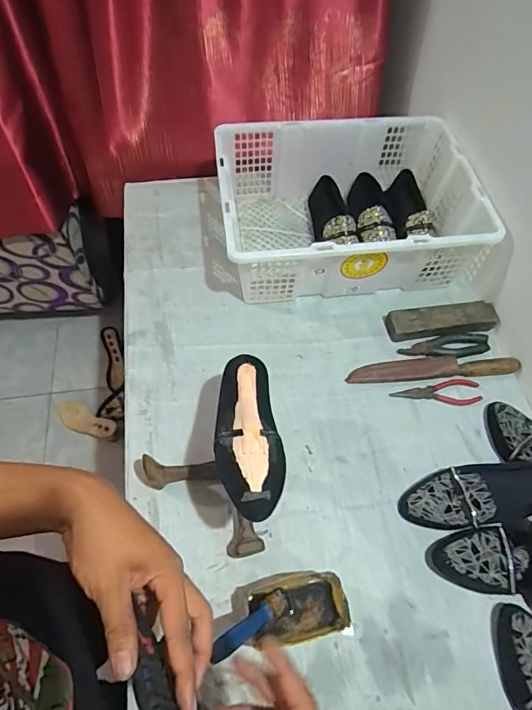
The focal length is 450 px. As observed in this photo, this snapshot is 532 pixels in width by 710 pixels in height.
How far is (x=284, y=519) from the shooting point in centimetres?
65.9

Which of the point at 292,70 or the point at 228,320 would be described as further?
the point at 292,70

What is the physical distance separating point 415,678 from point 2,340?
5.513ft

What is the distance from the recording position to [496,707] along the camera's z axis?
0.552m

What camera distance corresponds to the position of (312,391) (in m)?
0.771

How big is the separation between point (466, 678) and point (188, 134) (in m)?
1.148

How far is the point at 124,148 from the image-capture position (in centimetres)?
102.3

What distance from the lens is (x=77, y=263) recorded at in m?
1.352

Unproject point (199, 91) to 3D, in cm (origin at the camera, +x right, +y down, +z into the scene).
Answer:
(-15.0, -59.3, 100.3)

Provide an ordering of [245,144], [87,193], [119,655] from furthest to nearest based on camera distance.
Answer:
[87,193], [245,144], [119,655]

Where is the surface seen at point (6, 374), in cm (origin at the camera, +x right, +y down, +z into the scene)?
(-93.2, 7.0, 160.3)

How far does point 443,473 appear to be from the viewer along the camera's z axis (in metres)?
0.669

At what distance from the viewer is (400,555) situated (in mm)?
637

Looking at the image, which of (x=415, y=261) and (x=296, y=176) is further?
(x=296, y=176)

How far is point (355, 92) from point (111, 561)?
1.053 m

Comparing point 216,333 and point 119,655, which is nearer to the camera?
point 119,655

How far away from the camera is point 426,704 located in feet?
1.808

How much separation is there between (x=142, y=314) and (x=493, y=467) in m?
0.641

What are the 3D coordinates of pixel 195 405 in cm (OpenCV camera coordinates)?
(-11.8, 8.4, 74.3)

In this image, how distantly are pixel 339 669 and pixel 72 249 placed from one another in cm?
120.7

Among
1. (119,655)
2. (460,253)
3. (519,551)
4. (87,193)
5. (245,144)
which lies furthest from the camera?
(87,193)

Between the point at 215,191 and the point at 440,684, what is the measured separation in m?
0.952

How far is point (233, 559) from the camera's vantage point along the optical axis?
2.063 feet
